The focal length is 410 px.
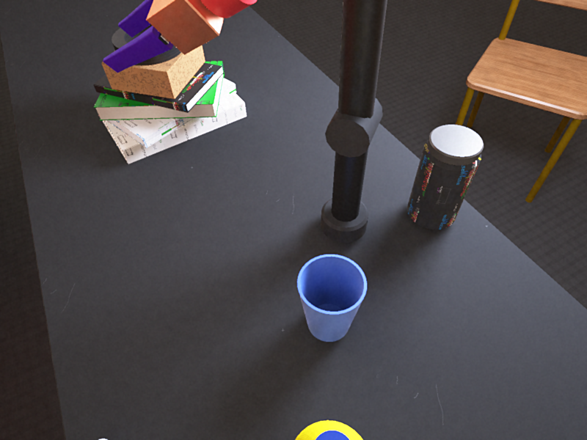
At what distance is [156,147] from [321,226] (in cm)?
34.5

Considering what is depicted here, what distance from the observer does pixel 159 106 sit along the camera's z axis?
2.338 ft

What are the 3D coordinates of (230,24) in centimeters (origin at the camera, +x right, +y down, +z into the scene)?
(-16.2, -50.6, 106.7)

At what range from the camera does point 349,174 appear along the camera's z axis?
1.699 feet

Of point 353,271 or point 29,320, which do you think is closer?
point 353,271

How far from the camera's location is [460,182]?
1.767 ft

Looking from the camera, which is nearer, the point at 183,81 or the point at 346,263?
the point at 346,263

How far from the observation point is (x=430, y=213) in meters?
0.589

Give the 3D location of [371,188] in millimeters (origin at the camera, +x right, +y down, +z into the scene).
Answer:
(129, -53, 679)

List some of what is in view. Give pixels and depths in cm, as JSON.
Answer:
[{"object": "cup", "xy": [331, 294], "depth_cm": 52.6}, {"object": "jar", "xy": [444, 176], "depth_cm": 53.3}]

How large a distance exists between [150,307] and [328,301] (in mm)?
235

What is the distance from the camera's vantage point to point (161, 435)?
0.448m

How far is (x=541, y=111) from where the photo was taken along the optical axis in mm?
2192

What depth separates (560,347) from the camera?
499 mm

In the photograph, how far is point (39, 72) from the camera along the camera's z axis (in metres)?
0.937

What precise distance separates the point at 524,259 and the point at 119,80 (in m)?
0.695

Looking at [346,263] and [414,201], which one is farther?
[414,201]

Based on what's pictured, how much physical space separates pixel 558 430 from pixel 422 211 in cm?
30.0
